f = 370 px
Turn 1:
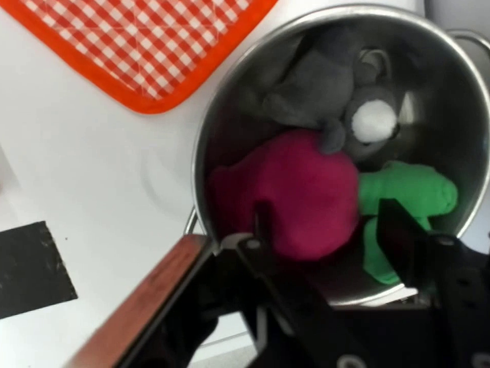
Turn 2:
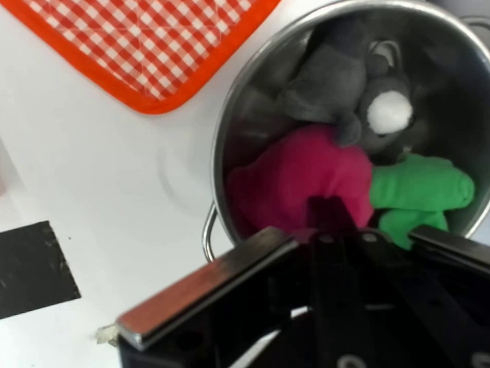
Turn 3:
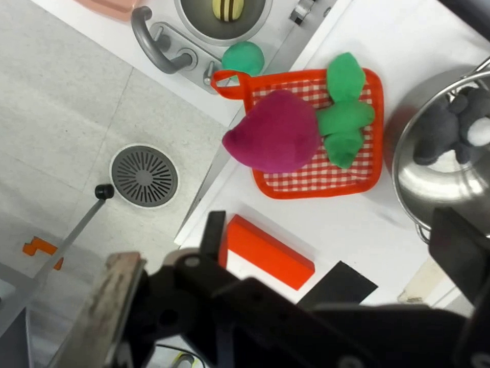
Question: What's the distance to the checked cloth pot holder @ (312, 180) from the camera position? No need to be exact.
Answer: about 32 cm

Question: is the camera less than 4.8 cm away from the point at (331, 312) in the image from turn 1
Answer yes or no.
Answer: no

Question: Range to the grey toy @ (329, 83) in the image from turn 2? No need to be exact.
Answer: about 16 cm

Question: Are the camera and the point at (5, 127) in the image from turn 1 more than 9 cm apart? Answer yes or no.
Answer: yes

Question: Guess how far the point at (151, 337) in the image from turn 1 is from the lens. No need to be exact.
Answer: about 8 cm

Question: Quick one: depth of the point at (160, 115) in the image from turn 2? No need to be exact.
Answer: about 19 cm

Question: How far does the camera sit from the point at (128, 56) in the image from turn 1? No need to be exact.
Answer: about 18 cm

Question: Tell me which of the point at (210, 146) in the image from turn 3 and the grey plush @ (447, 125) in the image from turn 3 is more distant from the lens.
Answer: the point at (210, 146) in the image from turn 3

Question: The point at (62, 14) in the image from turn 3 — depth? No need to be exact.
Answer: about 66 cm

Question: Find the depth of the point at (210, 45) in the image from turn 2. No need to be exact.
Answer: about 18 cm

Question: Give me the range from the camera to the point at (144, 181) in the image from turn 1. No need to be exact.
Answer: about 20 cm

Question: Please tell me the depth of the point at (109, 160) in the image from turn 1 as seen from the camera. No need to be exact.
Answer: about 19 cm

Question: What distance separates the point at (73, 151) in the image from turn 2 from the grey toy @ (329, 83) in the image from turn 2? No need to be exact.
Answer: about 13 cm

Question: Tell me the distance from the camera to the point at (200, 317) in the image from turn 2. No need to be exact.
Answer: about 9 cm

